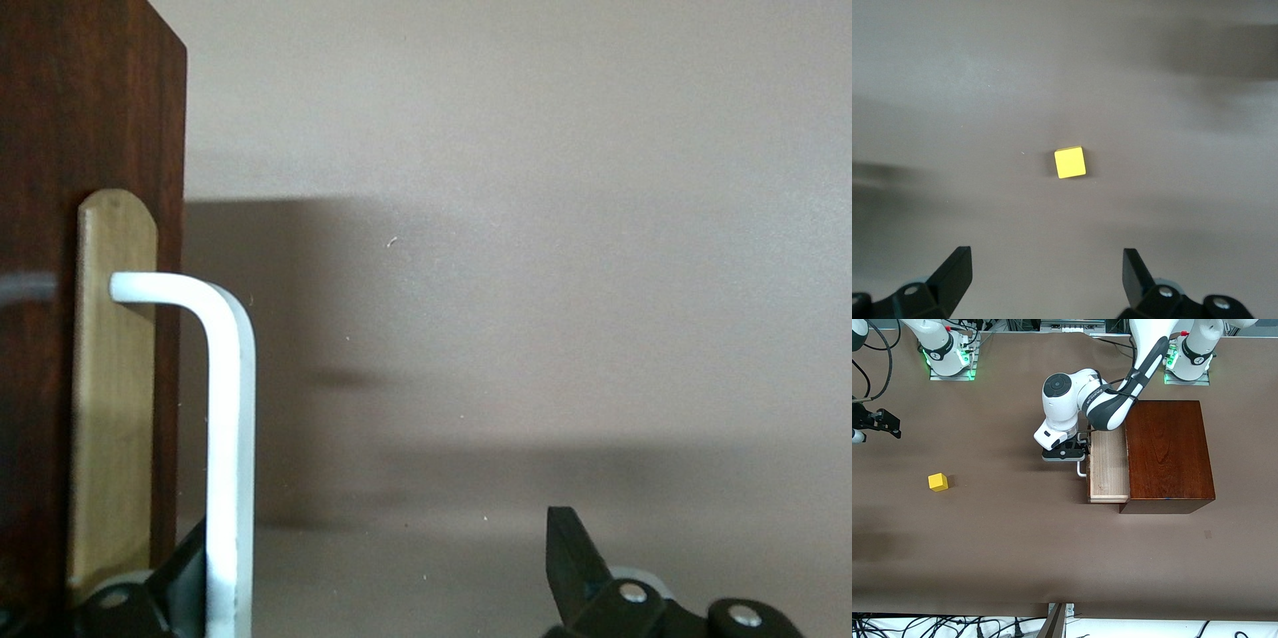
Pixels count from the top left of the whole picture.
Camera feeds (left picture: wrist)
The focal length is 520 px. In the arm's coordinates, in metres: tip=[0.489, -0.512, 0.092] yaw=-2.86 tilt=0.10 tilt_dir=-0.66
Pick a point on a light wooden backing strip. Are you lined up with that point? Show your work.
Light wooden backing strip: at (113, 399)
Where the gripper would land: (422, 442)
Error right in the image ≈ -0.066 m
Error up in the image ≈ 0.045 m
Image right, in the arm's axes = (cos(yaw), sin(yaw)) = (cos(-2.86), sin(-2.86)) = (-0.961, -0.278)
Image up, in the arm's axes = (-sin(yaw), cos(yaw)) = (0.278, -0.961)
Move = error right × image right + error up × image up = -0.066 × (-0.961, -0.278) + 0.045 × (0.278, -0.961) = (0.076, -0.025) m
New position = tip + move = (0.489, -0.512) + (0.076, -0.025) = (0.565, -0.537) m
Distance to move = √(0.076² + (-0.025)²) = 0.080 m
Lined up (within 0.02 m)? 0.080 ≥ 0.02, so no
